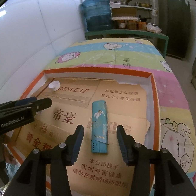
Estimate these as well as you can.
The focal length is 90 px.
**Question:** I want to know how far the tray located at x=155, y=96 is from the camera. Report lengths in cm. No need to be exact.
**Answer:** 13 cm

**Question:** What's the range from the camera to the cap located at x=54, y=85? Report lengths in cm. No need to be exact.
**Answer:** 21 cm

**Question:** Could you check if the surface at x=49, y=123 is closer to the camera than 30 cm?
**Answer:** Yes

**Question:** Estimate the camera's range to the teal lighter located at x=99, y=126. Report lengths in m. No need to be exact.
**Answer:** 0.12 m

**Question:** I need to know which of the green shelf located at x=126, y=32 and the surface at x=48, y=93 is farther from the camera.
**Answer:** The green shelf located at x=126, y=32

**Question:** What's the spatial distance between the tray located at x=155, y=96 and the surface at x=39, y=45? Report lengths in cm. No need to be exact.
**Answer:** 47 cm

